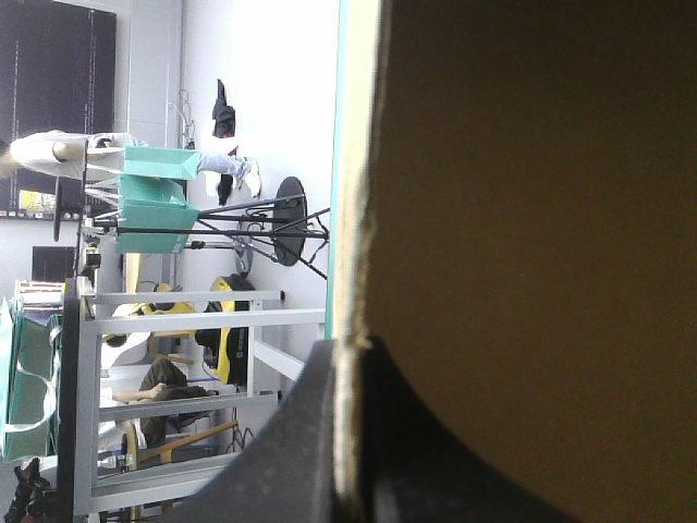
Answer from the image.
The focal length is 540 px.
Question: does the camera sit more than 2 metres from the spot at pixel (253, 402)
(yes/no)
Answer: yes

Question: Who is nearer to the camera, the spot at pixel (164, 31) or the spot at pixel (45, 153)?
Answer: Of the spot at pixel (45, 153) and the spot at pixel (164, 31), the one nearer the lens is the spot at pixel (45, 153).

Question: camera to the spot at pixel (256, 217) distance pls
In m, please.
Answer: The spot at pixel (256, 217) appears at a camera distance of 2.71 metres.

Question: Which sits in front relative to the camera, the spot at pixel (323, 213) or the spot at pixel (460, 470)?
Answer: Depth-wise, of the spot at pixel (323, 213) and the spot at pixel (460, 470), the nearer is the spot at pixel (460, 470).

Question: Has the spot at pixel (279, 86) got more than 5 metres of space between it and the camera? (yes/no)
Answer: no

